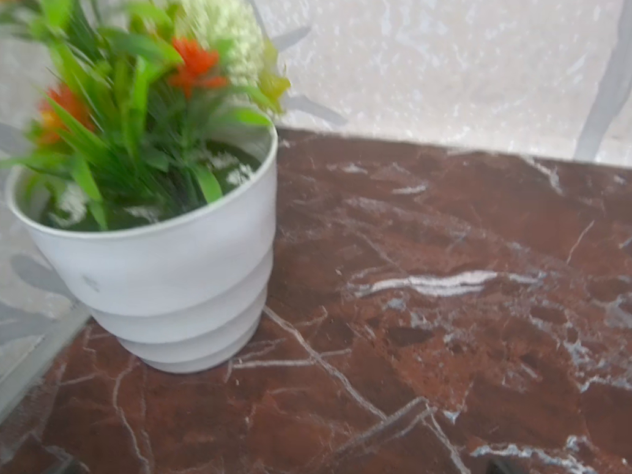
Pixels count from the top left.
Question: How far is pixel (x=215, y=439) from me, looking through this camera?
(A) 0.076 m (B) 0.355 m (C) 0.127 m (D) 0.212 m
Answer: D

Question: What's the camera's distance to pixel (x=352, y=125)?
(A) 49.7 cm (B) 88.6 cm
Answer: A

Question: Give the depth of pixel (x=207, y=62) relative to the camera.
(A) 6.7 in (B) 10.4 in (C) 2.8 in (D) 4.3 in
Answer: A

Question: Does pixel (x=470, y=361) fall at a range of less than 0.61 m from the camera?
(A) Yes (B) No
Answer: A

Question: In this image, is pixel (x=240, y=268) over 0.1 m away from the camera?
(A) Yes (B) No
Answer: A

